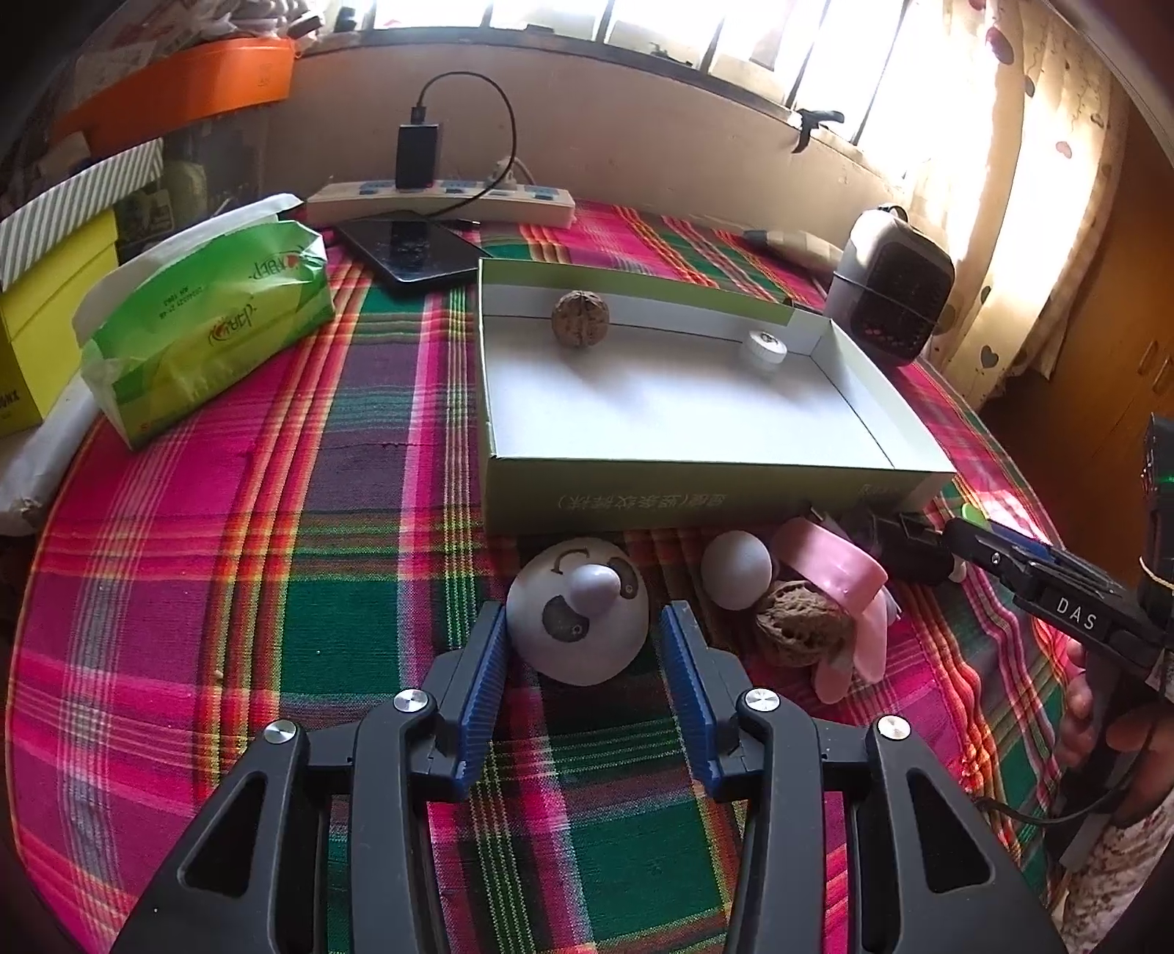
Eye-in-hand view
Hey, can you tell me whether the plaid cloth at <291, 551> is closer to the camera or farther from it than the black phone?
a) farther
b) closer
b
What should the robot do to move the white toy at <577, 604> to where the white power strip at <336, 203> is? Give the distances along the camera's left/right, up/down and forward/back.
a) 22 cm to the right, 29 cm down and 18 cm forward
b) 22 cm to the right, 29 cm up and 18 cm forward
c) 22 cm to the left, 29 cm down and 18 cm forward
d) 22 cm to the left, 29 cm up and 18 cm forward
d
In the image, does the plaid cloth at <291, 551> appear up or down from the black phone?
a) down
b) up
a
The plaid cloth at <291, 551> is the target. Which way does the white toy have to move in the image to reach it, right or left?
a) left
b) right
a
Quick check: is the white toy too wide for fingers that open to 2 cm?
a) Yes
b) No
a
